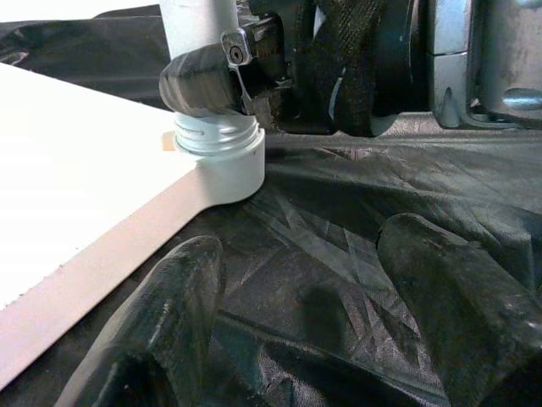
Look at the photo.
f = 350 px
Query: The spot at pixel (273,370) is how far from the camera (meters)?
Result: 0.119 m
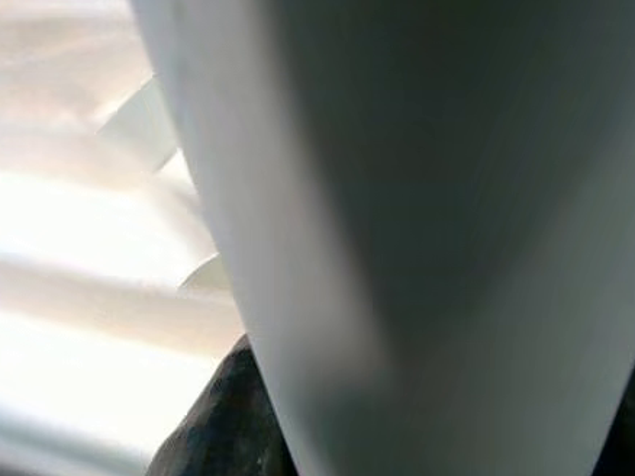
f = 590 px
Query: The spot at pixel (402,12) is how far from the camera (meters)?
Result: 0.042 m
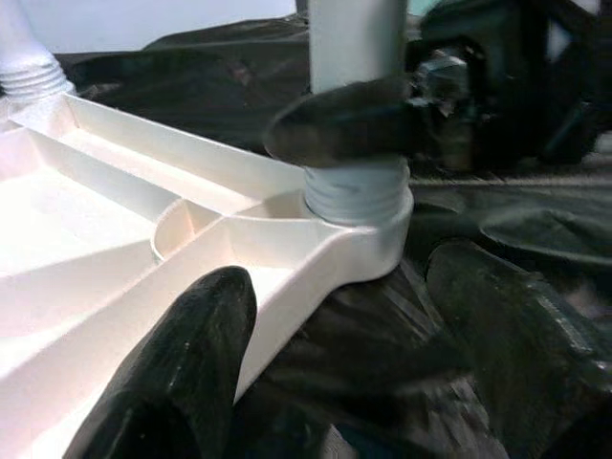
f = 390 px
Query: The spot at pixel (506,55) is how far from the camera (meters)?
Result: 0.112 m
